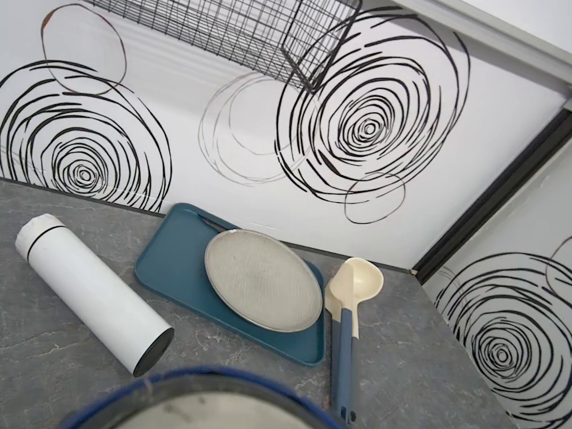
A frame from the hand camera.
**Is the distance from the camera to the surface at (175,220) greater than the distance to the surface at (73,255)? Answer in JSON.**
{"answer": true}

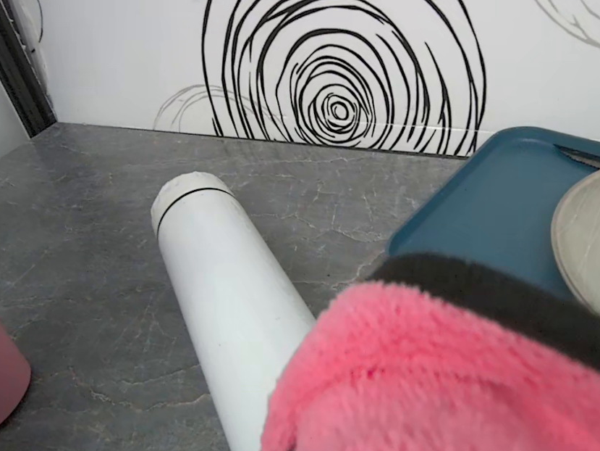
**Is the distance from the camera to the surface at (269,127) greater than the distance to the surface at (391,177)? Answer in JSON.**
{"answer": true}

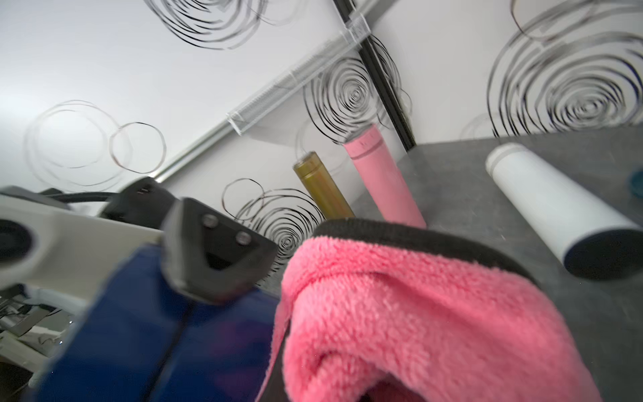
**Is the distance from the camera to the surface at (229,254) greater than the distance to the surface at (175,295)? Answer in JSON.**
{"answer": true}

